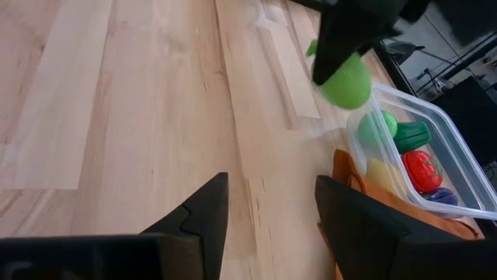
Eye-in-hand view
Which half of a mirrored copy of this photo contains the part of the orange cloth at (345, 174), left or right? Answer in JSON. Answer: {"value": "left"}
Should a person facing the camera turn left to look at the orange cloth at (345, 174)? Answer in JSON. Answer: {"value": "yes"}
